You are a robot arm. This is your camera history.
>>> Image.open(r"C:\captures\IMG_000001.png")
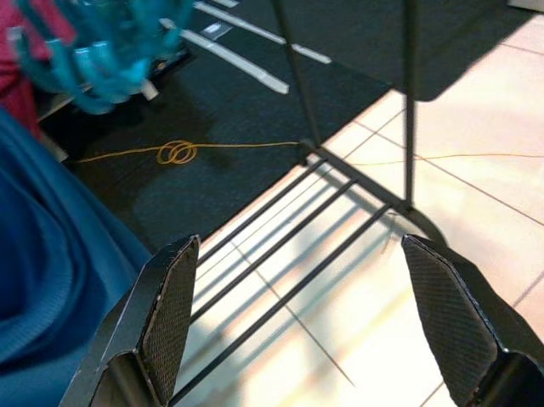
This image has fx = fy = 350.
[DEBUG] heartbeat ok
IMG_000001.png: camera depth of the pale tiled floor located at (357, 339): 0.736 meters
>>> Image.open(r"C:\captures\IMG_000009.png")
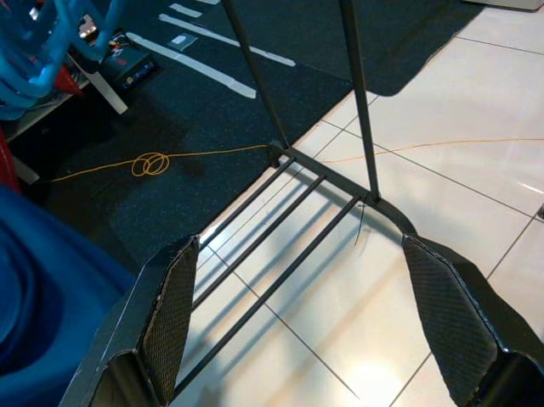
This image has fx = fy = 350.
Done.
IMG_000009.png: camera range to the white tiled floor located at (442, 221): 0.826 meters
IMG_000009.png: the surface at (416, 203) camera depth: 0.875 meters
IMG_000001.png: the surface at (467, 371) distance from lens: 0.076 meters
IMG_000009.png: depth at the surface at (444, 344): 0.086 meters
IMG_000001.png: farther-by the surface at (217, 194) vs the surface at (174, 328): 0.995 meters
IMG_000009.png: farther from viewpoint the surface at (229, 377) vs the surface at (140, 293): the surface at (229, 377)
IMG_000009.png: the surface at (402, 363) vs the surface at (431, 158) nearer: the surface at (402, 363)
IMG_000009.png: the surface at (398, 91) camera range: 1.119 meters
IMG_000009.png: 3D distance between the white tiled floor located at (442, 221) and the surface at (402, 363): 0.345 meters
